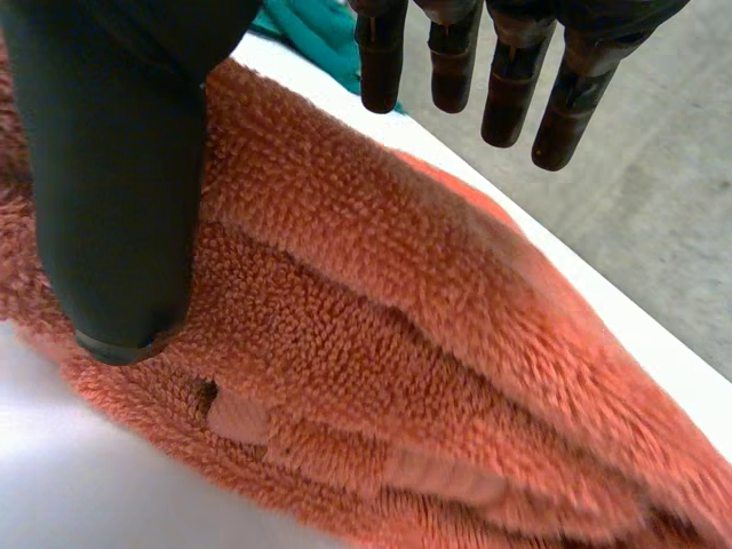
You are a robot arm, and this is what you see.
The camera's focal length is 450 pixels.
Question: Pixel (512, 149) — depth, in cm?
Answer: 62.6 centimeters.

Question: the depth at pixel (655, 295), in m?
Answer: 0.516 meters.

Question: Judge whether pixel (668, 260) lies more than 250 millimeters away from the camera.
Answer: Yep.

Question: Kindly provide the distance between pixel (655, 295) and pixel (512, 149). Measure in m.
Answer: 0.261 meters.

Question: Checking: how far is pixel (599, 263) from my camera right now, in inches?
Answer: 21.9 inches.

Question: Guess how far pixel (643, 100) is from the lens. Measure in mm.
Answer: 519 millimeters.

